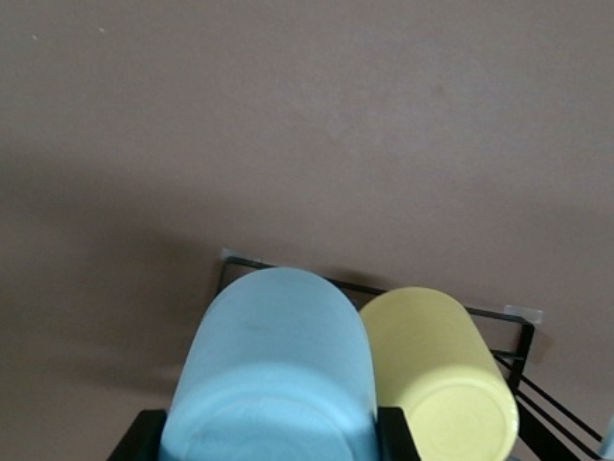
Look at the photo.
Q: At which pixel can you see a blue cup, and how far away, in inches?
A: (270, 426), 5.3 inches
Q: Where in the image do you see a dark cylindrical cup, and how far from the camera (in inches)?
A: not visible
